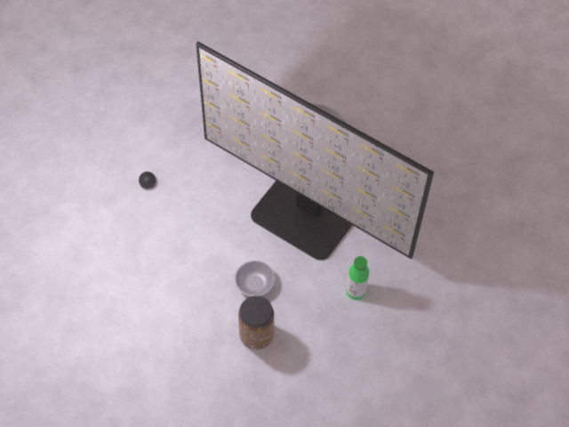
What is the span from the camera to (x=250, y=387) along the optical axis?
2331 mm

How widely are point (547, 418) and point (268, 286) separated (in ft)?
2.237

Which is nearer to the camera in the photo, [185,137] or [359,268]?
[359,268]

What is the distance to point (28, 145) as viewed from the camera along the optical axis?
104.15 inches

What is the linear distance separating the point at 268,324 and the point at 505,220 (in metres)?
0.663

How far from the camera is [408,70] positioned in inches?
109.42

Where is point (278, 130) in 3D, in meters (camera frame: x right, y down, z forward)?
(-0.013, -0.181, 2.312)

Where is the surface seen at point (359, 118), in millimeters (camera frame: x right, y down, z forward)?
(191, -240, 2699)

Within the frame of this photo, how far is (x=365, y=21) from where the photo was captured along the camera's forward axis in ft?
9.387

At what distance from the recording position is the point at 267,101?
2.251m

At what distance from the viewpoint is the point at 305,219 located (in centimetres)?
253.7

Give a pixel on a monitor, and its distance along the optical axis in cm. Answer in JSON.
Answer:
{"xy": [310, 163], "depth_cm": 233.7}

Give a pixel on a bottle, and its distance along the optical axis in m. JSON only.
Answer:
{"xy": [357, 278], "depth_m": 2.353}

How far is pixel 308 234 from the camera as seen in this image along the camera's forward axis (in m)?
2.516

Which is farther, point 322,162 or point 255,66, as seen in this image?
point 255,66

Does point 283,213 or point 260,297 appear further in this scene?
point 283,213

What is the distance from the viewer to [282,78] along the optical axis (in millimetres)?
2761

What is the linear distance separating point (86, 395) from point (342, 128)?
0.806 meters

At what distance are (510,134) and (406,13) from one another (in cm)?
46.1
